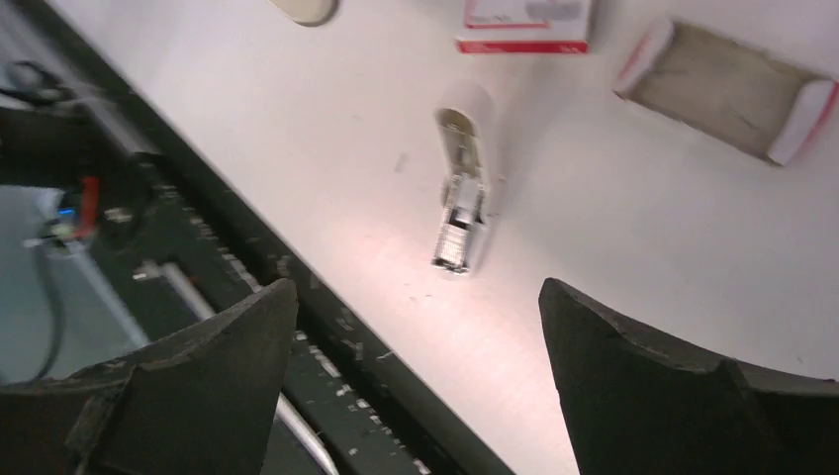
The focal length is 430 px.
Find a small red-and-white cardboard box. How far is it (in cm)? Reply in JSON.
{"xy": [508, 25], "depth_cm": 21.3}
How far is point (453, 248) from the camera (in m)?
0.228
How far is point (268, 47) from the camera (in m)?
0.301
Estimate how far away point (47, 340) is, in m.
0.422
